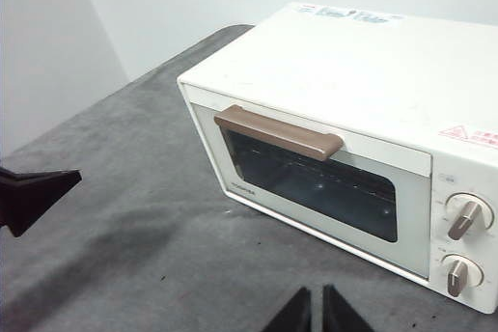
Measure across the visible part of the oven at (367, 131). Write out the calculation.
Real size ≈ 26.4 cm
Edges: (319, 238), (419, 19)
Size in the image = sqrt((419 - 319)^2 + (238 - 19)^2) = 241 px
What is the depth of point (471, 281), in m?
0.38
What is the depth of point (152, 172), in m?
0.69
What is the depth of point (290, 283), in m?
0.50
